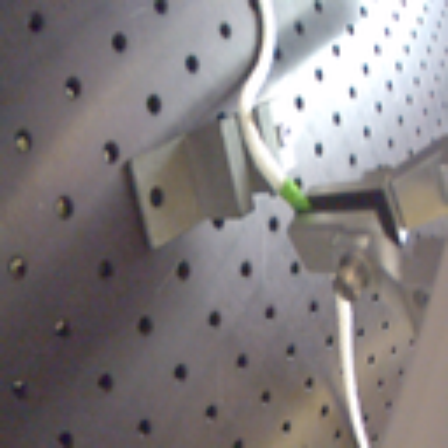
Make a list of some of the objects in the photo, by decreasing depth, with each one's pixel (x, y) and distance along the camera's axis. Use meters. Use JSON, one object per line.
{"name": "perforated metal panel", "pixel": [218, 337], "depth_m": 0.172}
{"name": "metal bracket", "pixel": [180, 183], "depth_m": 0.154}
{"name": "white cable", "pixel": [264, 159], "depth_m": 0.145}

